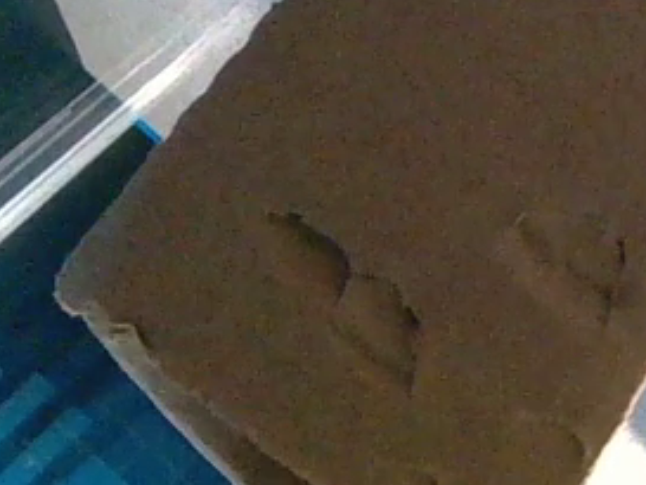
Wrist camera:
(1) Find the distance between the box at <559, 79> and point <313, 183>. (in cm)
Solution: 2.7 cm
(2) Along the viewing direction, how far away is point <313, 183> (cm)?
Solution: It's 8.9 cm away.
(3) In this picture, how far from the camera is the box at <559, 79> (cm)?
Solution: Approximately 9.0 cm.
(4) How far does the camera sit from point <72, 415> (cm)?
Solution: 85.5 cm from the camera.
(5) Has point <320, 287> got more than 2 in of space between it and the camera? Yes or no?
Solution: yes
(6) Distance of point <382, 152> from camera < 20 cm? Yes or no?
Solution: yes
